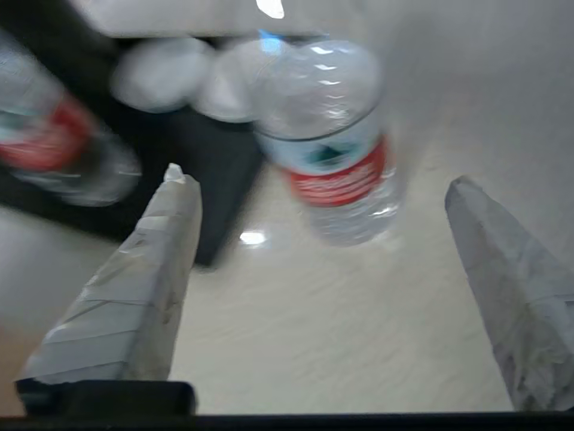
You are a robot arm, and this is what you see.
Question: Is it the case that the surface at column 77, row 60 lies farther from the camera than the surface at column 305, row 301? Yes or no?
Answer: yes

Question: How far is the surface at column 76, row 178 away from the surface at column 305, row 301?
Answer: about 21.5 cm

Question: From the camera's point of view, which is nearer: the surface at column 213, row 270 or the surface at column 121, row 222?
Answer: the surface at column 213, row 270

Question: How long would a straight line from the surface at column 213, row 270 to the surface at column 31, row 187 be?
Answer: about 22.0 cm

Question: Straight-line distance, the surface at column 284, row 229 to the surface at column 121, row 222?
Answer: about 14.5 cm

Question: Assess if the surface at column 76, row 178 is at a larger distance from the camera than the surface at column 31, row 187. Yes or no?
Answer: no

Question: What's the depth to the surface at column 284, row 229?
Answer: about 28.6 cm

